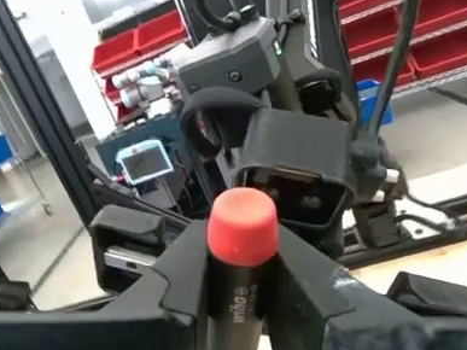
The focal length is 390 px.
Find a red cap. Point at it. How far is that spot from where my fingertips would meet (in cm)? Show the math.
Where the fingertips would meet: at (233, 232), depth ≈ 10.9 cm
Red cap: at (244, 241), depth ≈ 7.6 cm
Forward = object depth - fingertip depth = 7.6 - 10.9 = -3.3 cm
Right of the fingertips ≈ -0.1 cm
Down from the fingertips ≈ -0.4 cm
Total distance = √(forward² + right² + down²) = √((-3.3)² + (-0.1)² + (-0.4)²) = 3.3 cm
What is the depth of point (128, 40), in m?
3.64
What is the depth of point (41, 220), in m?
4.31
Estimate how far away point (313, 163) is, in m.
0.17
